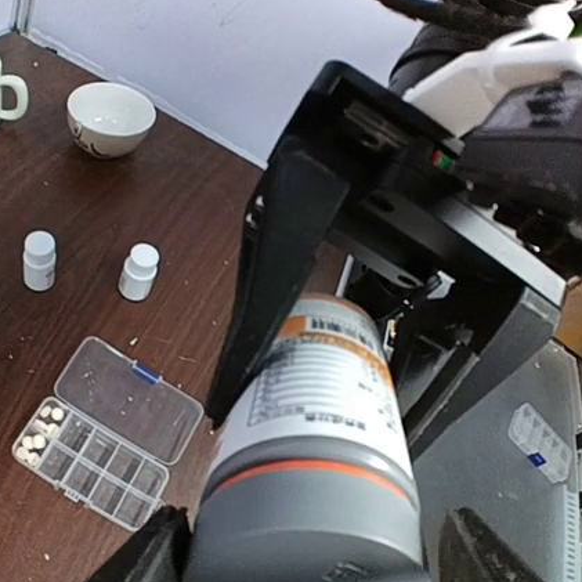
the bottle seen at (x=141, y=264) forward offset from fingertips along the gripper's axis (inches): 13.2
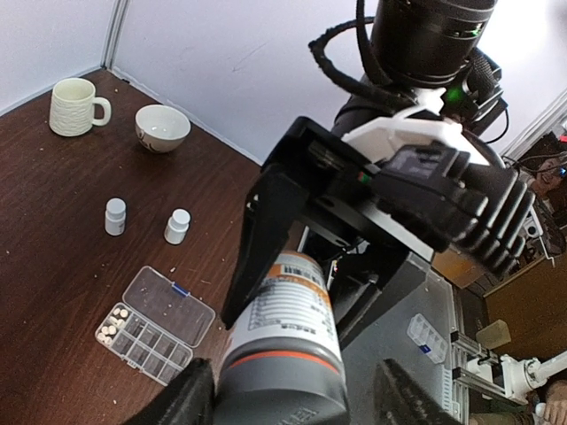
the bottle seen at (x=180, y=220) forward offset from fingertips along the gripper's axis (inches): 13.2
